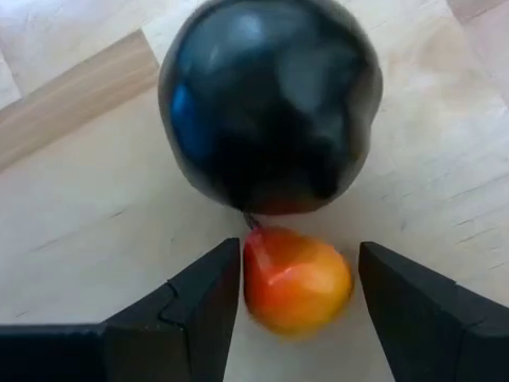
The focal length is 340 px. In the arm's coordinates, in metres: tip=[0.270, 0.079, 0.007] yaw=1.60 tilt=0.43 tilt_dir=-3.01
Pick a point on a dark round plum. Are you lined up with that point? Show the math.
Dark round plum: at (268, 100)
Where the gripper would land: (300, 254)
Error right in the image ≈ -0.008 m
Error up in the image ≈ 0.034 m
Image right, in the arm's axes = (cos(yaw), sin(yaw)) = (cos(1.60), sin(1.60)) = (-0.029, 1.000)
Image up, in the arm's axes = (-sin(yaw), cos(yaw)) = (-1.000, -0.029)
Move = error right × image right + error up × image up = -0.008 × (-0.029, 1.000) + 0.034 × (-1.000, -0.029) = (-0.034, -0.009) m
Target = tip + move = (0.270, 0.079) + (-0.034, -0.009) = (0.236, 0.070) m
Length of the move = √((-0.034)² + (-0.009)²) = 0.035 m
Lined up (within 0.02 m)? 0.035 ≥ 0.02, so no
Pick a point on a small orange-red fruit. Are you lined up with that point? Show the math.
Small orange-red fruit: at (256, 281)
Where the gripper would land: (300, 254)
Error right in the image ≈ -0.013 m
Error up in the image ≈ -0.007 m
Image right, in the arm's axes = (cos(yaw), sin(yaw)) = (cos(1.60), sin(1.60)) = (-0.029, 1.000)
Image up, in the arm's axes = (-sin(yaw), cos(yaw)) = (-1.000, -0.029)
Move = error right × image right + error up × image up = -0.013 × (-0.029, 1.000) + (-0.007) × (-1.000, -0.029) = (0.007, -0.013) m
Target = tip + move = (0.270, 0.079) + (0.007, -0.013) = (0.277, 0.066) m
Length of the move = √(0.007² + (-0.013)²) = 0.015 m
Lined up (within 0.02 m)? 0.015 < 0.02, so yes
